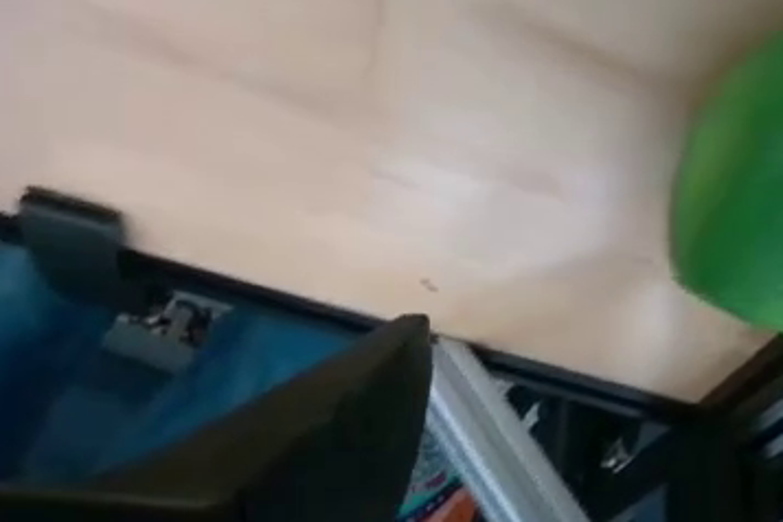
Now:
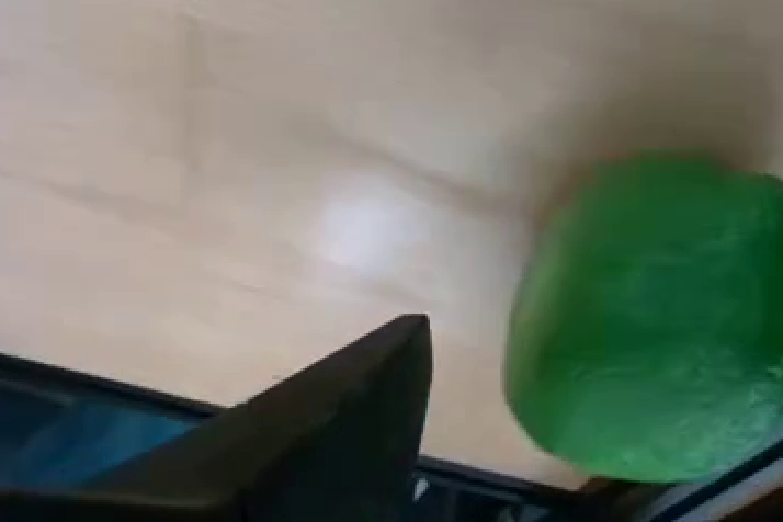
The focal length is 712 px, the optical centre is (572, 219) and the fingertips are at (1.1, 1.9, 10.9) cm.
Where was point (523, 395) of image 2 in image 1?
[689, 257]
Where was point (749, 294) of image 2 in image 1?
out of view
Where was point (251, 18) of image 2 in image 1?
out of view
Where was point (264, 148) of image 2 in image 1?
[443, 33]
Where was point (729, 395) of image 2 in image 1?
out of view
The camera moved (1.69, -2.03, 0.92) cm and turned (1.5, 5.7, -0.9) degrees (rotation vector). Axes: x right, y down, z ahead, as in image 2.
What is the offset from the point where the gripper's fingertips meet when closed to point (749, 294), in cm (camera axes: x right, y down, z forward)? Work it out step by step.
Match in image 1: out of view, so can't triangulate
Depth by eye ≈ 10.1 cm
Right of the camera = (x - centre x) * depth / focal length = (749 - 572) * 10.1 / 712 = 2.5 cm
Down from the camera = (y - centre y) * depth / focal length = (294 - 219) * 10.1 / 712 = 1.1 cm
From the fingertips = (right, down, depth) - fingertips = (2.5, 1.1, 10.1) - (1.1, 1.9, 10.9) = (1.4, -0.8, -0.8) cm
Between the fingers? maybe
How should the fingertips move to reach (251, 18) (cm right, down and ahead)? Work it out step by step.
Match in image 1: out of view, so can't triangulate
Depth by eye ≈ 10.6 cm
Right of the camera = (x - centre x) * depth / focal length = (251 - 572) * 10.6 / 712 = -4.8 cm
Down from the camera = (y - centre y) * depth / focal length = (18 - 219) * 10.6 / 712 = -3.0 cm
From the fingertips = (right, down, depth) - fingertips = (-4.8, -3.0, 10.6) - (1.1, 1.9, 10.9) = (-5.9, -4.9, -0.3) cm
Between the fingers? no
